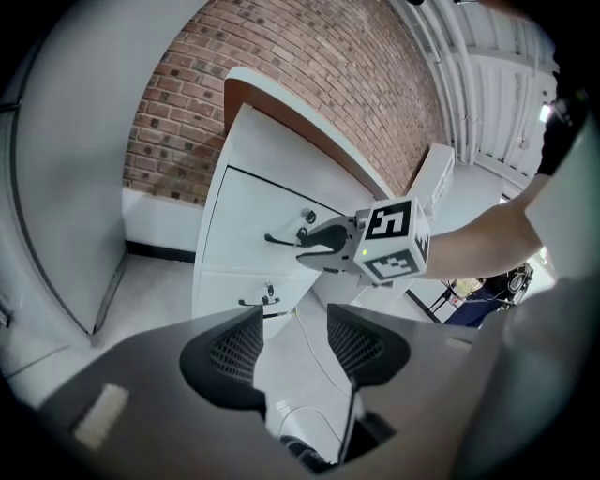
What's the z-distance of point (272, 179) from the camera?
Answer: 0.198 m
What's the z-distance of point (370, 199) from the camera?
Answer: 0.321 m
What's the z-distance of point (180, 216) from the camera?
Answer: 0.572 m
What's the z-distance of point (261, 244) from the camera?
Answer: 0.256 m
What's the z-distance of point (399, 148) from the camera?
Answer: 1.015 m
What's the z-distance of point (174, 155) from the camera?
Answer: 0.451 m
